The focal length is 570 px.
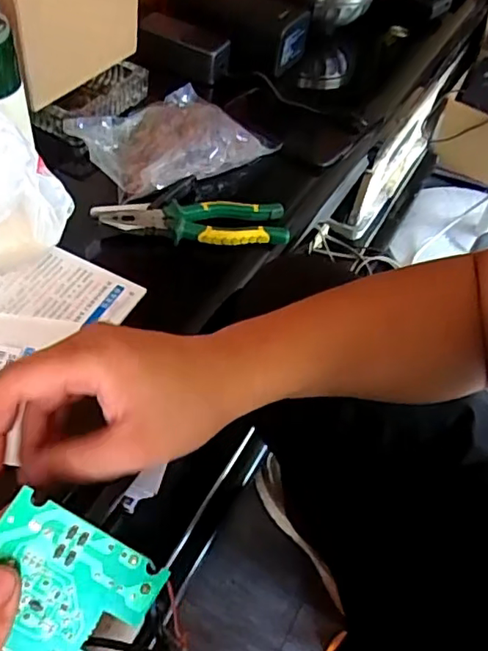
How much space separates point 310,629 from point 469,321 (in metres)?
0.540

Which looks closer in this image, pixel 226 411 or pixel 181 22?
pixel 226 411

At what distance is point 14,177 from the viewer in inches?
17.73

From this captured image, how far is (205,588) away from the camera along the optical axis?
75.5 cm

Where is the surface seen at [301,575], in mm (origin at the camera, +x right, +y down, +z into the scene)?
(76, 335, 791)

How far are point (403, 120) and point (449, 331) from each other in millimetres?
748

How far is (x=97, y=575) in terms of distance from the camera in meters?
0.270

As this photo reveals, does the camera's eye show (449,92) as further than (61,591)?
Yes

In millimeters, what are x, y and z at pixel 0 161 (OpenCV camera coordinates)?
(-192, -130, 438)

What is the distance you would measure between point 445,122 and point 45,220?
100.7cm

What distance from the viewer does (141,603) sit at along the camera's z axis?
27.9 cm

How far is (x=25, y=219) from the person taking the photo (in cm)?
50.2

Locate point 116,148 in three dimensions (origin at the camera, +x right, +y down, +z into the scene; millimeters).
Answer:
(-140, -194, 613)

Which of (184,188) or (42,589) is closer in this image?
(42,589)

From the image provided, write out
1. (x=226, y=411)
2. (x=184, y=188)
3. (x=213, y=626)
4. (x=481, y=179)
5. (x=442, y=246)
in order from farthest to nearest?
(x=481, y=179) → (x=442, y=246) → (x=213, y=626) → (x=184, y=188) → (x=226, y=411)

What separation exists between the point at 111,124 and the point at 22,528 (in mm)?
480

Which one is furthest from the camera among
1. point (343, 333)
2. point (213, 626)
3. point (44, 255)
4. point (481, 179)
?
point (481, 179)

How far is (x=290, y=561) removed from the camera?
2.618ft

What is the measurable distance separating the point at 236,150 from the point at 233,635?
0.593m

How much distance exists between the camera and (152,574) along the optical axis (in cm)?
27.9

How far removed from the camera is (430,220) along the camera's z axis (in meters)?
1.191

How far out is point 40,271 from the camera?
53.5 centimetres

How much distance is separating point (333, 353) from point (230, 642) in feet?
1.736
